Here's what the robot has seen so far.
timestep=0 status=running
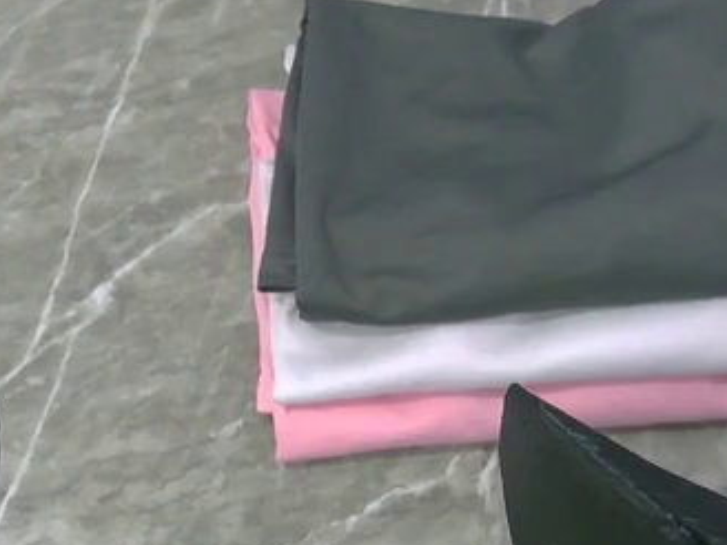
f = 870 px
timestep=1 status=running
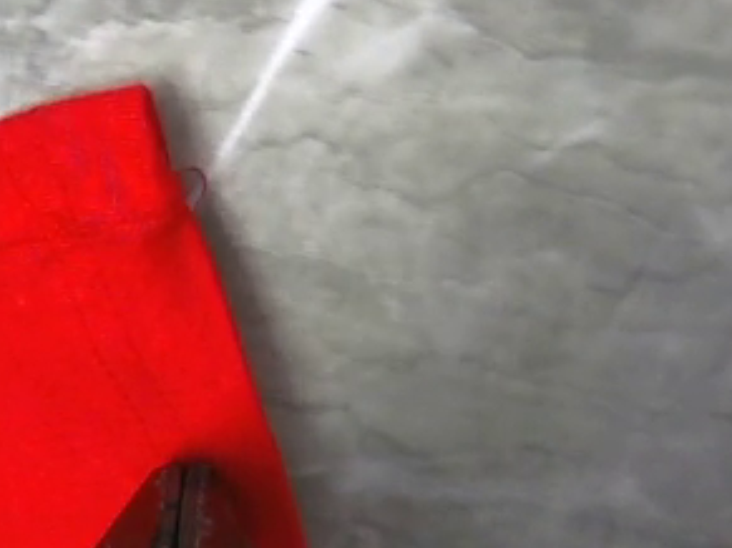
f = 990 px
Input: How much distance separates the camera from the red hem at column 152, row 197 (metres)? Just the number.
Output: 0.129
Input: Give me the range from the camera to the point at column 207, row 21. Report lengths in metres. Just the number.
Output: 0.123
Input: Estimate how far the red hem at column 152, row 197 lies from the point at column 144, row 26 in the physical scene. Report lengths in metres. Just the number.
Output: 0.021
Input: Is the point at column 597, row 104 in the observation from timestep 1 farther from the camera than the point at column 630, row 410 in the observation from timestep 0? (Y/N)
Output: N
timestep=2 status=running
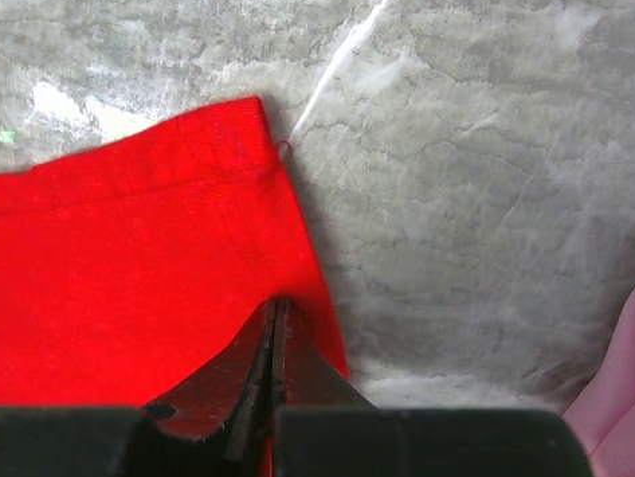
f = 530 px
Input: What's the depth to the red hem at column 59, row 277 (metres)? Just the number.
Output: 0.165
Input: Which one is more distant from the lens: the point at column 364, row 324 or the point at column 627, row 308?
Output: point at column 364, row 324
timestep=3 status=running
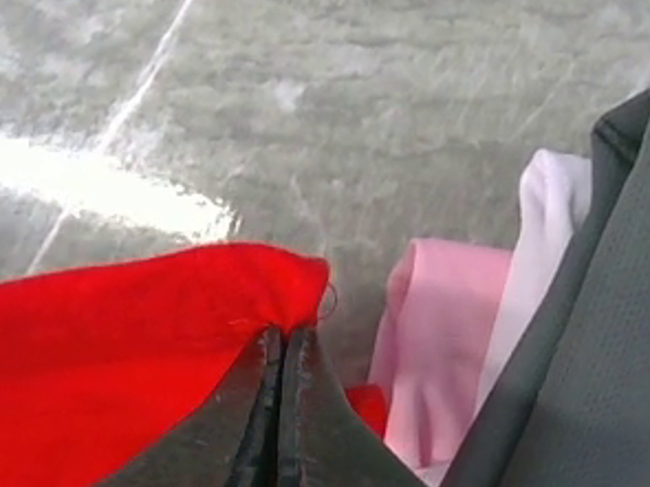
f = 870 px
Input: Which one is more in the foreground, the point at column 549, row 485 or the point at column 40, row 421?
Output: point at column 549, row 485
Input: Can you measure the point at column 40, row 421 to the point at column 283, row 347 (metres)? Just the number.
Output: 0.115
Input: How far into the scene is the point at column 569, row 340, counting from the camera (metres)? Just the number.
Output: 0.164
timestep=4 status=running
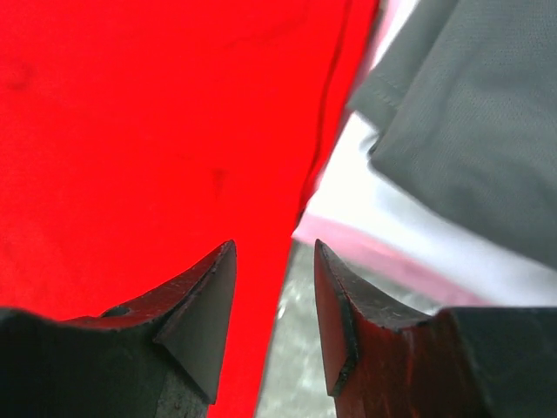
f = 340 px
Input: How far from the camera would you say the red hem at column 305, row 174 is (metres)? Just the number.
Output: 0.182
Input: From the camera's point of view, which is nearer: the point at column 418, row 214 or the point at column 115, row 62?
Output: point at column 418, row 214
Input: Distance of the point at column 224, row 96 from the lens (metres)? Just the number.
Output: 0.195
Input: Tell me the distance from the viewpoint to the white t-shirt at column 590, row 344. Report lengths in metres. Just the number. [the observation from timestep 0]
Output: 0.390
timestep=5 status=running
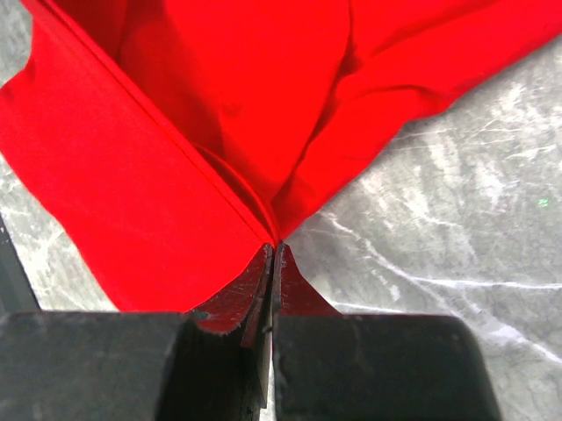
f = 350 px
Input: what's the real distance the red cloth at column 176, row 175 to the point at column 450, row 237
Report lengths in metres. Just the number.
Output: 0.171
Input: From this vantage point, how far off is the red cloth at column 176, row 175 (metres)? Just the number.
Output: 0.232
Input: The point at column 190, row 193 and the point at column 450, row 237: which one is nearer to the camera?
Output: point at column 450, row 237
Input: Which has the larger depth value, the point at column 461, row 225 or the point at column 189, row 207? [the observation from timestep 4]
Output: point at column 189, row 207
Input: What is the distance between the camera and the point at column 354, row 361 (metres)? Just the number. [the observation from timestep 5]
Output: 0.031
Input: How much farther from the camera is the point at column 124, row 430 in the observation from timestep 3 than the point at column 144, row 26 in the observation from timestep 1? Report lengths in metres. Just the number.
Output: 0.096
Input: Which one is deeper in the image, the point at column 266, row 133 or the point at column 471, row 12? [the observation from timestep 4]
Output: point at column 266, row 133
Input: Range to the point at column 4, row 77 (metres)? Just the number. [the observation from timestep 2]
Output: 0.139
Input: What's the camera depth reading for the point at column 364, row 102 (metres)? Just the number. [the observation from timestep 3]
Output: 0.223
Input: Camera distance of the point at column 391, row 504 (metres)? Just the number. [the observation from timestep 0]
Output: 0.399
